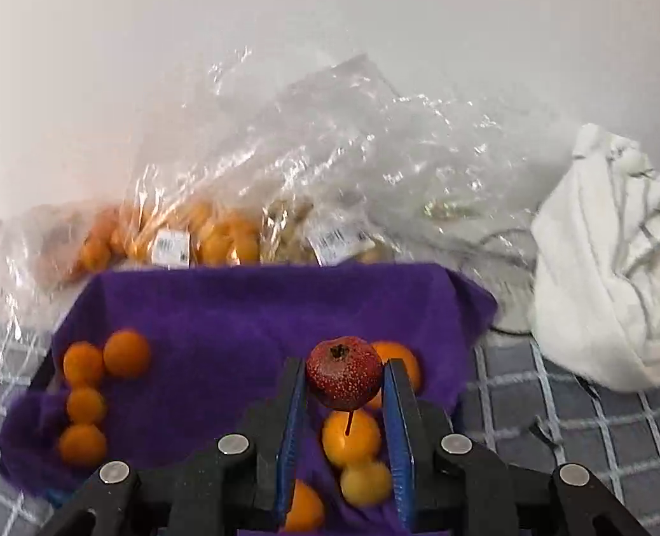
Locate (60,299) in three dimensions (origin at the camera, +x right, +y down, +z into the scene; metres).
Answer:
(-0.302, 0.035, 0.361)

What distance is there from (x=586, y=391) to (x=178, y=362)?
0.311 metres

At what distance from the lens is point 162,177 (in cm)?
40.6

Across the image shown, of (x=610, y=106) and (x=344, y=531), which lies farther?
(x=610, y=106)

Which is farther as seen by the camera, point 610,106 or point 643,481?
point 610,106

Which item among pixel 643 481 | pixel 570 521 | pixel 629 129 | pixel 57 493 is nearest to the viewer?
pixel 570 521

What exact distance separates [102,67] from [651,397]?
64.5cm

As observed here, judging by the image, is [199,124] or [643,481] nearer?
[643,481]

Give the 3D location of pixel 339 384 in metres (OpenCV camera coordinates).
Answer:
(0.003, 0.034, 0.110)

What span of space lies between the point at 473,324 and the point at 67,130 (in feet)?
1.805

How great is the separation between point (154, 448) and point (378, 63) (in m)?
0.399

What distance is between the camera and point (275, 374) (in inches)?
10.81

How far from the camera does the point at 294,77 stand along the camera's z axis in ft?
1.227

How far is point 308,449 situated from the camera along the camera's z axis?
0.221m

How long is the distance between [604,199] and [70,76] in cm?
59.4

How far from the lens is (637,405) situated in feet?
0.663

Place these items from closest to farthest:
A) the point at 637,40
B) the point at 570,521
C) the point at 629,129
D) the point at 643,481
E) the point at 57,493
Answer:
the point at 570,521 < the point at 643,481 < the point at 57,493 < the point at 637,40 < the point at 629,129

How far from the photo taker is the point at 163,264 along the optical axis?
0.390 metres

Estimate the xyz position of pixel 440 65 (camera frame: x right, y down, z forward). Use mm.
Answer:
(113, -210, 356)

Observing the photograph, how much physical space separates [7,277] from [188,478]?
1.517 ft

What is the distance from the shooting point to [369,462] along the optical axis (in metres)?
0.196

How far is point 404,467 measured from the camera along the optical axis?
0.074 metres

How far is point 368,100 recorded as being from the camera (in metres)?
0.362
